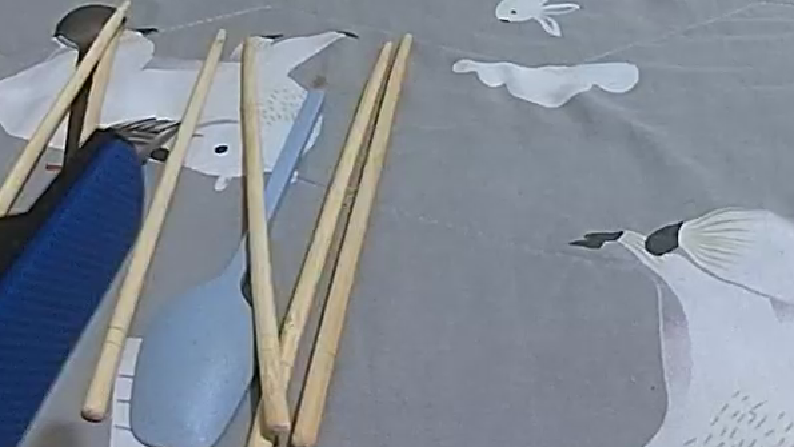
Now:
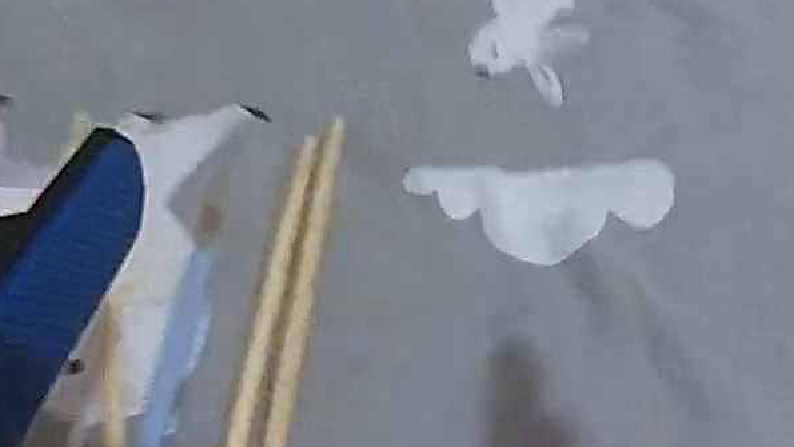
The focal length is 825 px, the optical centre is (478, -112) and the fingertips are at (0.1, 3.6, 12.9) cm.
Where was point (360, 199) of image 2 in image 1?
[421, 74]
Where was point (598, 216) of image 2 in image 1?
[586, 86]
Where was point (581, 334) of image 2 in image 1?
[577, 137]
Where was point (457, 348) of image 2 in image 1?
[491, 142]
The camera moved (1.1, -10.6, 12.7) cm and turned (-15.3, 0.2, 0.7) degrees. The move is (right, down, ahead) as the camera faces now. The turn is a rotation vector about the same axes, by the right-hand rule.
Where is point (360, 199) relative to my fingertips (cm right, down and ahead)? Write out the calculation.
In image 1: (421, 74)
Lens distortion: noticeable, but triangulation still works here
Without the rotation = (421, 74) rotated by (15.3, -0.2, -0.7) degrees = (420, -149)
Parallax in y = -149 − 199 = -348 px
Pixels from centre = -149 − (-112) = -37 px
Depth = (focal length × move down − pixels from centre × move ahead) / parallax = (825 × (-10.6) − (-37) × 12.7) / (-348) = (-8745 − (-469.9)) / (-348) = -8275.1 / (-348) = 23.8 cm
Right of the camera ≈ -3.6 cm
Down from the camera ≈ 9.5 cm
From the fingertips = (right, down, depth) − fingertips = (-3.6, 9.5, 23.8) − (0.1, 3.6, 12.9) = (-3.7, 5.9, 10.9) cm
Is that point where the fingertips would close? no
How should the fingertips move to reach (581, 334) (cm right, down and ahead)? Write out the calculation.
In image 1: (577, 137)
Lens distortion: too large to triangulate
Depth by eye ≈ 19.3 cm
Right of the camera ≈ 2.7 cm
Down from the camera ≈ 11.7 cm
From the fingertips = (right, down, depth) − fingertips = (2.7, 11.7, 19.3) − (0.1, 3.6, 12.9) = (2.6, 8.1, 6.4) cm
Is that point where the fingertips would close? no
